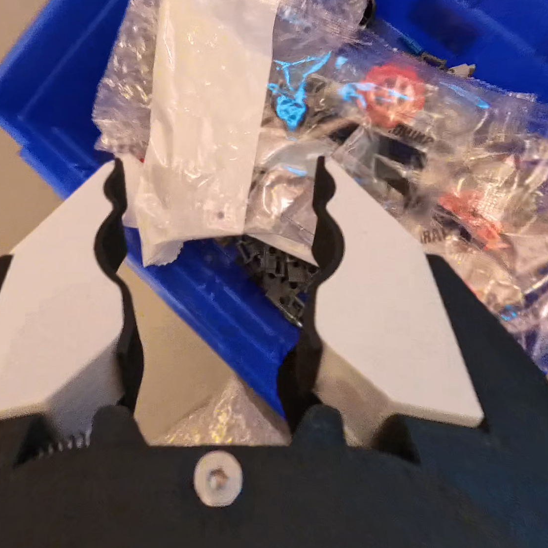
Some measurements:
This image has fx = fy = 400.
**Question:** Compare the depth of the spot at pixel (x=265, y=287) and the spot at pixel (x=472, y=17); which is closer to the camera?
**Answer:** The spot at pixel (x=472, y=17).

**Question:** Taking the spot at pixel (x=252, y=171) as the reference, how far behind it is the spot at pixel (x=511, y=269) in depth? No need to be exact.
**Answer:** 4 centimetres.

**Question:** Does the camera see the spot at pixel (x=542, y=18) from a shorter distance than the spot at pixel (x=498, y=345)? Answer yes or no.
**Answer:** No.

